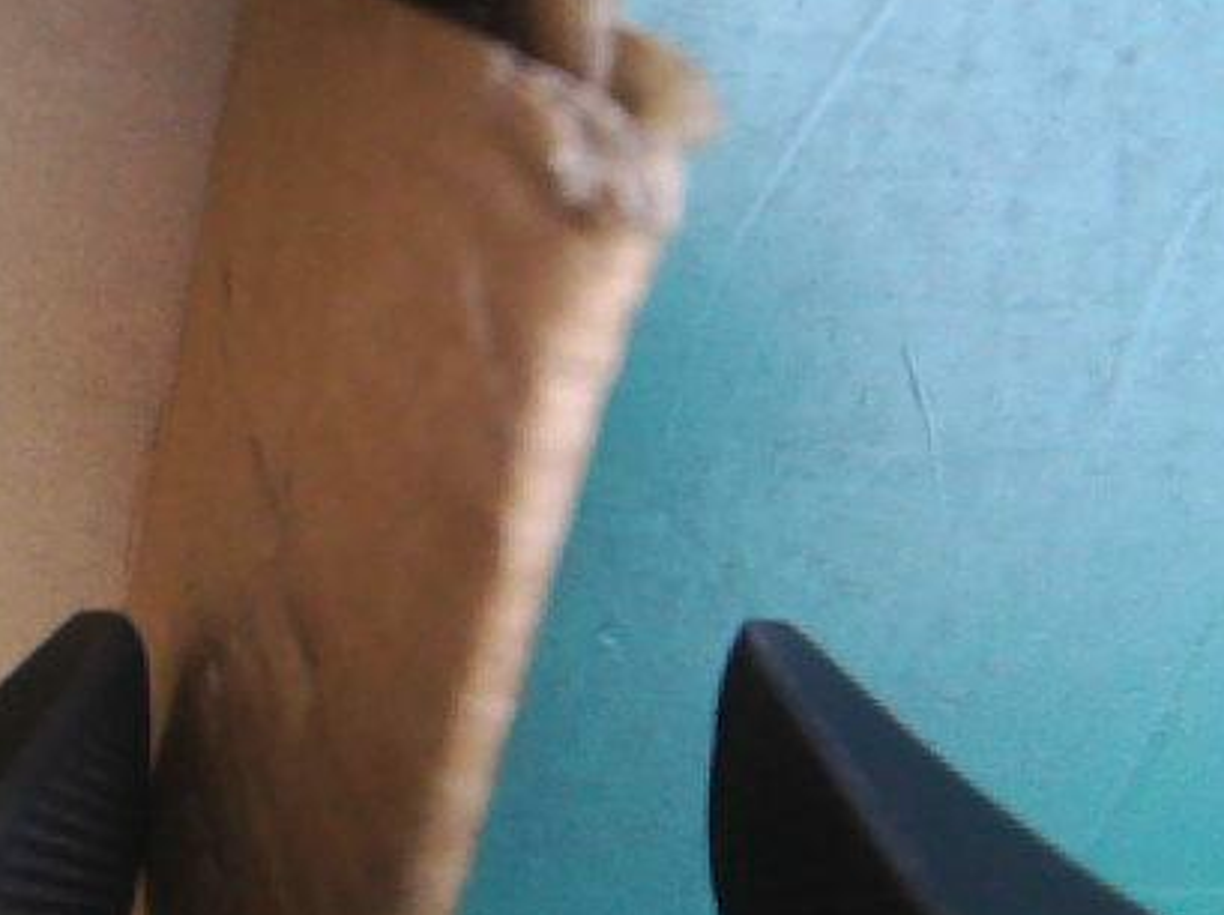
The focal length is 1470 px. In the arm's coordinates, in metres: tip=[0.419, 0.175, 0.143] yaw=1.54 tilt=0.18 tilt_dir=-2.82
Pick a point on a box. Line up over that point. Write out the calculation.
Box: pixel (64, 162)
Where the gripper would land: (432, 722)
Error right in the image ≈ -0.043 m
Error up in the image ≈ 0.042 m
Image right, in the arm's axes = (cos(yaw), sin(yaw)) = (cos(1.54), sin(1.54)) = (0.031, 1.000)
Image up, in the arm's axes = (-sin(yaw), cos(yaw)) = (-1.000, 0.031)
Move = error right × image right + error up × image up = -0.043 × (0.031, 1.000) + 0.042 × (-1.000, 0.031) = (-0.043, -0.042) m
Target = tip + move = (0.419, 0.175) + (-0.043, -0.042) = (0.376, 0.133) m
Distance to move = √((-0.043)² + (-0.042)²) = 0.060 m
Lined up before the move (within 0.02 m)? 0.060 ≥ 0.02, so no
